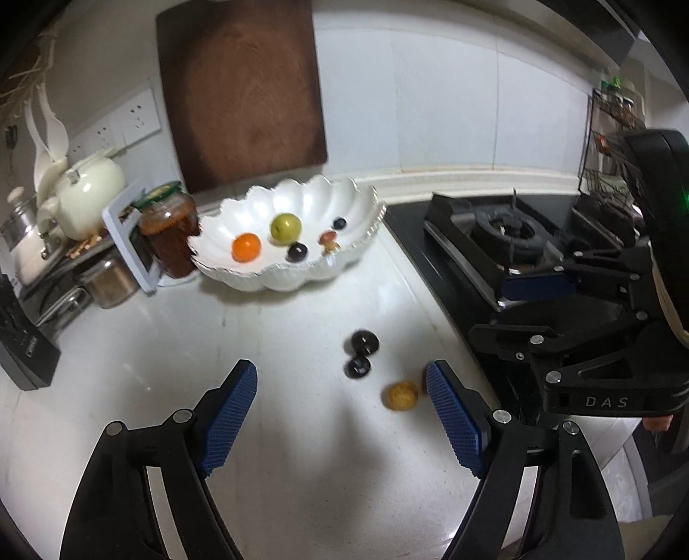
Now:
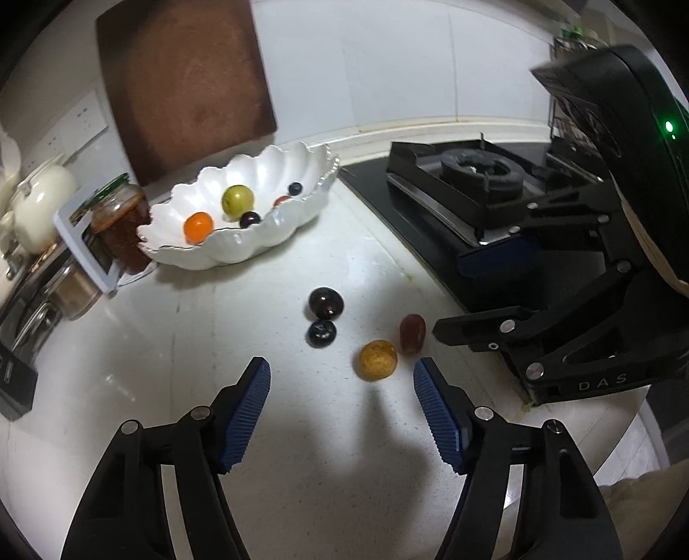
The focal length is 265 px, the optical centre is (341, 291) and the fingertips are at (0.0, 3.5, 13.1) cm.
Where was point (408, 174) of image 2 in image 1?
[443, 226]
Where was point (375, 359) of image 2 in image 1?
[401, 395]
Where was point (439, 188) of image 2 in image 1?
[468, 246]
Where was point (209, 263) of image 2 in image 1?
[258, 287]
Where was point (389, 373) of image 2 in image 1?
[410, 407]
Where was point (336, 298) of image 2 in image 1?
[374, 340]
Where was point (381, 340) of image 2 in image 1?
[407, 381]
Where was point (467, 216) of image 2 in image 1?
[490, 278]
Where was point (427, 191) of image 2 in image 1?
[458, 247]
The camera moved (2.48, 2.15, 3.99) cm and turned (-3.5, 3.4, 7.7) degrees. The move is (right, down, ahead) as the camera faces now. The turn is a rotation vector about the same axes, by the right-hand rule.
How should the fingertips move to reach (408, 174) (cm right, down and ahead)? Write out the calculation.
Same point in image 1: (443, 226)
Lens distortion: too large to triangulate
Depth ≈ 30.6 cm
Right of the camera ≈ 8.5 cm
Down from the camera ≈ -14.9 cm
Offset = (right, down, depth) − fingertips = (8.5, -14.9, 30.6) − (0.0, 3.5, 13.1) = (8.5, -18.4, 17.5) cm
Between the fingers? no
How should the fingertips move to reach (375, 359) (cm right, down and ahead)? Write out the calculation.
Same point in image 1: (401, 395)
Lens distortion: too large to triangulate
Depth ≈ 16.1 cm
Right of the camera = (x − centre x) × depth / focal length = (375 − 341) × 16.1 / 265 = 2.1 cm
Down from the camera = (y − centre y) × depth / focal length = (359 − 291) × 16.1 / 265 = 4.1 cm
Offset = (right, down, depth) − fingertips = (2.1, 4.1, 16.1) − (0.0, 3.5, 13.1) = (2.1, 0.6, 3.0) cm
Between the fingers? no
